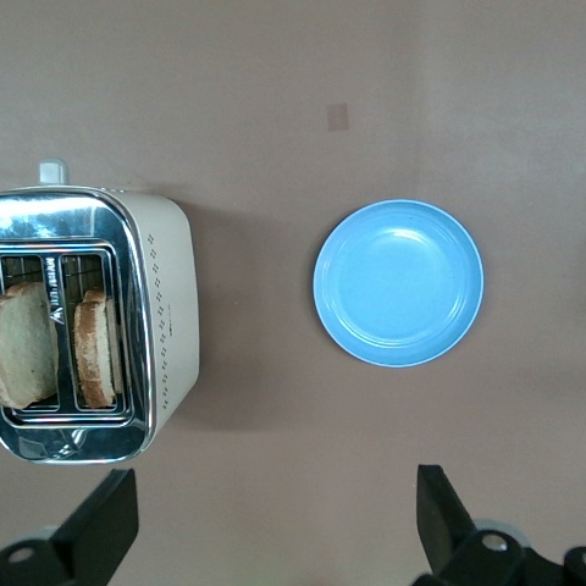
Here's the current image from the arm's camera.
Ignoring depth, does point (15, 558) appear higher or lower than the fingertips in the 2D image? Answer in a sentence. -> Point (15, 558) is lower in the 2D image.
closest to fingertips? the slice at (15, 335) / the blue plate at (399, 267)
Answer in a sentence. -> Relative to the fingertips, the closer of the slice at (15, 335) and the blue plate is the slice.
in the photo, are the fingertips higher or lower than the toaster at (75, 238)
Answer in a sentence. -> In the photo, the fingertips appear lower than the toaster at (75, 238).
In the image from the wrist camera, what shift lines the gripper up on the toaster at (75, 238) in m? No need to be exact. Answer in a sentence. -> The in-plane displacement between the gripper axis and the toaster amounts to 0.19 meters left and 0.09 meters up.
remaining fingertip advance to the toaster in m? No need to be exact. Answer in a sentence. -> Looking down the gripper's axis, the fingertips are behind the toaster by 0.24 meters.
